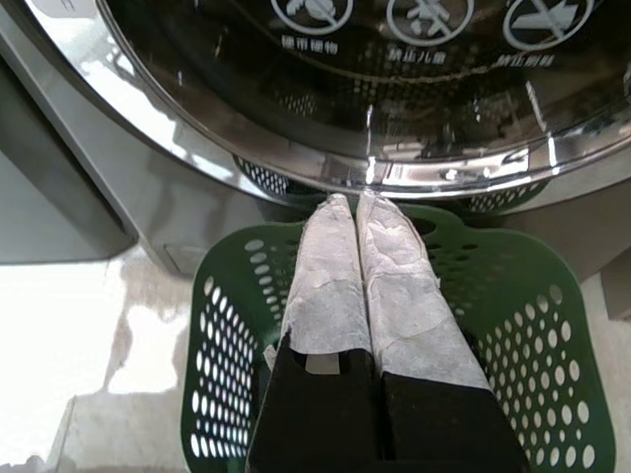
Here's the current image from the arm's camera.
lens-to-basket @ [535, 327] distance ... 611 mm
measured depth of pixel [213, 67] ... 390 mm
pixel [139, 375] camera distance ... 793 mm
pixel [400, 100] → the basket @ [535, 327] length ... 345 mm
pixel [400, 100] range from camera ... 409 mm
